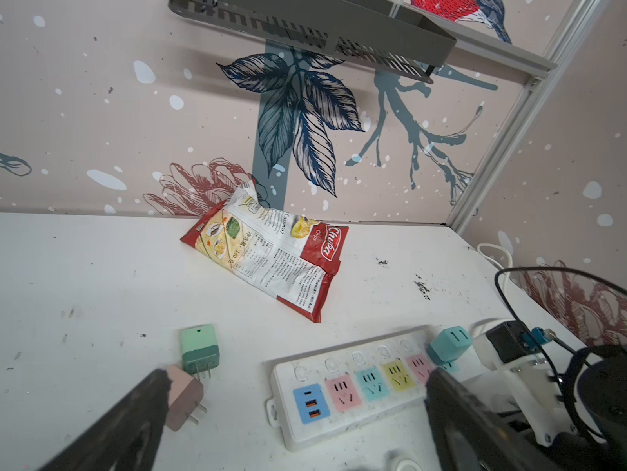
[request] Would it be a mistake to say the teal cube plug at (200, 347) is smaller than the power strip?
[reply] no
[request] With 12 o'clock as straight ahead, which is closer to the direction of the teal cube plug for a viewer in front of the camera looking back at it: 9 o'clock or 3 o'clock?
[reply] 3 o'clock
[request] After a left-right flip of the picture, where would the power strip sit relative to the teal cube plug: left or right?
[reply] left
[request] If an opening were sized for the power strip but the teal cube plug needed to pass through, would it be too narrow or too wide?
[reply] too wide
